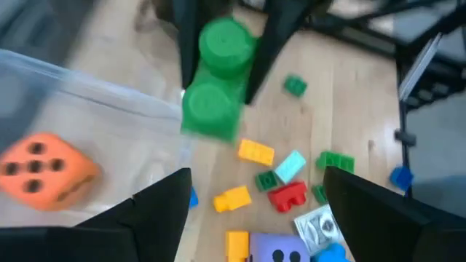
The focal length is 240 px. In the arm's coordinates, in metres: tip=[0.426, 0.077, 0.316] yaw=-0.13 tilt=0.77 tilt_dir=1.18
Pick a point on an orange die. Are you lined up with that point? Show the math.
Orange die: pixel (47, 171)
Where the gripper would land if lowered vertically: (195, 214)
Gap right in the picture ≈ -0.190 m
Gap up in the picture ≈ 0.041 m
Picture right, in the arm's axes = (cos(yaw), sin(yaw)) = (cos(-0.13), sin(-0.13)) = (0.992, -0.130)
Picture up, in the arm's axes = (-sin(yaw), cos(yaw)) = (0.130, 0.992)
Move = gap right · picture right + gap up · picture up = -0.190 · (0.992, -0.130) + 0.041 · (0.130, 0.992) = (-0.183, 0.065) m
Target = tip + move = (0.426, 0.077) + (-0.183, 0.065) = (0.243, 0.142) m
Length of the move = √((-0.183)² + 0.065²) = 0.194 m
Lined up (within 0.02 m)? 0.194 ≥ 0.02, so no
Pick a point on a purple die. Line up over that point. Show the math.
Purple die: pixel (272, 247)
Where the gripper would land if lowered vertically: (195, 214)
Gap right in the picture ≈ 0.104 m
Gap up in the picture ≈ -0.047 m
Picture right, in the arm's axes = (cos(yaw), sin(yaw)) = (cos(-0.13), sin(-0.13)) = (0.992, -0.130)
Picture up, in the arm's axes = (-sin(yaw), cos(yaw)) = (0.130, 0.992)
Move = gap right · picture right + gap up · picture up = 0.104 · (0.992, -0.130) + (-0.047) · (0.130, 0.992) = (0.097, -0.060) m
Target = tip + move = (0.426, 0.077) + (0.097, -0.060) = (0.523, 0.017) m
Length of the move = √(0.097² + (-0.060)²) = 0.114 m
Lined up to begin with (within 0.02 m)? 0.114 ≥ 0.02, so no
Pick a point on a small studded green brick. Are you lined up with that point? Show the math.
Small studded green brick: pixel (266, 179)
Where the gripper would land if lowered vertically: (195, 214)
Gap right in the picture ≈ 0.120 m
Gap up in the picture ≈ 0.060 m
Picture right, in the arm's axes = (cos(yaw), sin(yaw)) = (cos(-0.13), sin(-0.13)) = (0.992, -0.130)
Picture up, in the arm's axes = (-sin(yaw), cos(yaw)) = (0.130, 0.992)
Move = gap right · picture right + gap up · picture up = 0.120 · (0.992, -0.130) + 0.060 · (0.130, 0.992) = (0.127, 0.044) m
Target = tip + move = (0.426, 0.077) + (0.127, 0.044) = (0.553, 0.121) m
Length of the move = √(0.127² + 0.044²) = 0.134 m
Lined up (within 0.02 m)? 0.134 ≥ 0.02, so no
